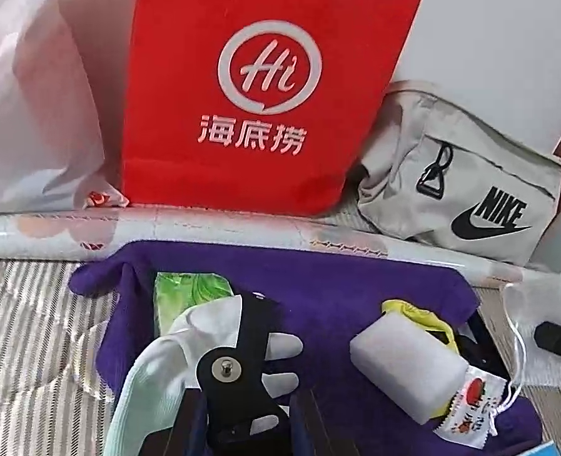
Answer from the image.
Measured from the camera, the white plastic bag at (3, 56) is 18.3 centimetres away.
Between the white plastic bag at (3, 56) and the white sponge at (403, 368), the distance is 34.2 centimetres.
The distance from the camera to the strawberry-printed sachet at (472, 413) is 25.6 centimetres.
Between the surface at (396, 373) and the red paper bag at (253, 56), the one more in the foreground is the surface at (396, 373).
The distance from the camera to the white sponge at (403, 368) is 24.4 centimetres.
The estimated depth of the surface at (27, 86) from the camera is 21.0 centimetres.
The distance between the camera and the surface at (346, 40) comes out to 29.7 centimetres.
